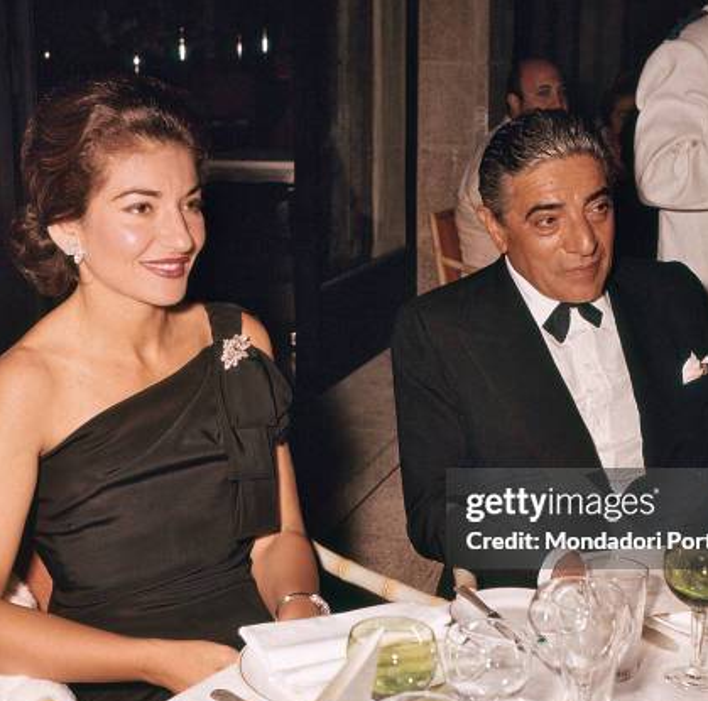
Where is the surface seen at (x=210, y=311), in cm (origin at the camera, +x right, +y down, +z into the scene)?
(-29, -8, 229)

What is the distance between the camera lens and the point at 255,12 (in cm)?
878

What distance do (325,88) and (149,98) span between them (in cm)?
330

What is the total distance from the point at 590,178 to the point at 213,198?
18.3 feet

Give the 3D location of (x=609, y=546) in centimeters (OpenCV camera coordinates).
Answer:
(52, 40, 232)

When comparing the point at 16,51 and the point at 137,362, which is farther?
the point at 16,51

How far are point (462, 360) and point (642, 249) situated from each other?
3.32 meters

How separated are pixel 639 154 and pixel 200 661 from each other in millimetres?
2078

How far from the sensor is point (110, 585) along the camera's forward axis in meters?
2.04

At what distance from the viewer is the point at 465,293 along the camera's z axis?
2342 mm

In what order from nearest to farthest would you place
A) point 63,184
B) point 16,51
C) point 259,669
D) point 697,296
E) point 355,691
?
point 355,691 → point 259,669 → point 63,184 → point 697,296 → point 16,51

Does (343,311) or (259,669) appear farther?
(343,311)

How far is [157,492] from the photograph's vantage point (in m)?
2.07

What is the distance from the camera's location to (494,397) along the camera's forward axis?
7.50ft

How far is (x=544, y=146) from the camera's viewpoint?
2.16m

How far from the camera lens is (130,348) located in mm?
2095

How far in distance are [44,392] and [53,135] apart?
1.49ft

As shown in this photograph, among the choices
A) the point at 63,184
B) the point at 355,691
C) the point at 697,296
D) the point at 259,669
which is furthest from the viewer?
the point at 697,296

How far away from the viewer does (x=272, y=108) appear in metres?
8.65

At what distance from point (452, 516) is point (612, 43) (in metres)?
7.82

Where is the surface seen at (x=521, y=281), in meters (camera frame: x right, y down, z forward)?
(0.34, -0.14, 2.31)

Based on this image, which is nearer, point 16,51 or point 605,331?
point 605,331

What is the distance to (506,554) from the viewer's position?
229 centimetres
